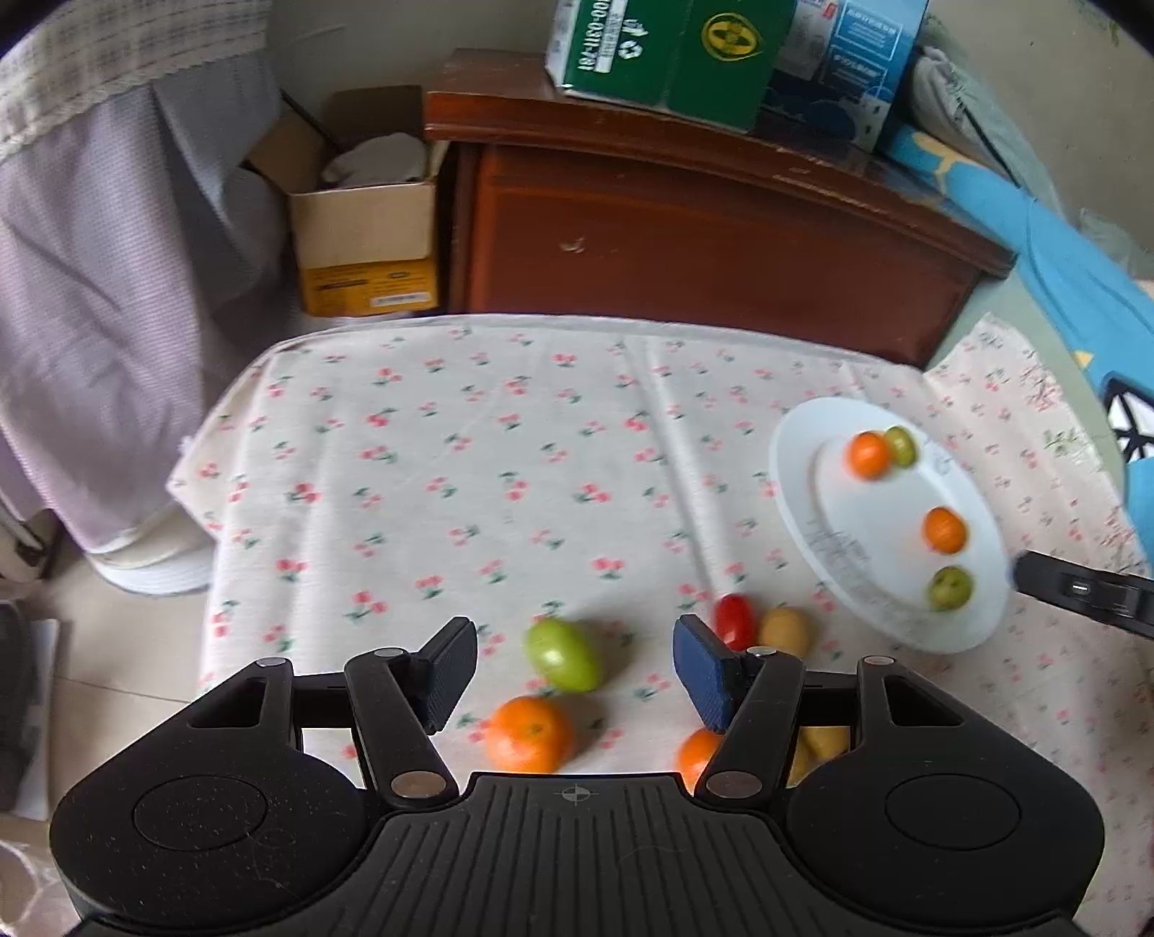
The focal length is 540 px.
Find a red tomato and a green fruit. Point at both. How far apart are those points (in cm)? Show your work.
Red tomato: pixel (735, 625), depth ~ 23.7 cm
Green fruit: pixel (559, 649), depth ~ 20.8 cm
Gap across the image ~ 8.0 cm
Depth gap = 23.7 - 20.8 = 2.9 cm
Total distance = sqrt(gap across the image**2 + depth gap**2) = sqrt(8.0**2 + 2.9**2) = 8.5 cm
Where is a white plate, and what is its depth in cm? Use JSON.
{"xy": [859, 532], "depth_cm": 30.2}
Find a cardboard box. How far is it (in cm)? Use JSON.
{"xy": [815, 76], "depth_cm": 39.2}
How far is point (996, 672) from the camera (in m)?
0.26
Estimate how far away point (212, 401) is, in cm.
39.0
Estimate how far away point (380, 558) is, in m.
0.24
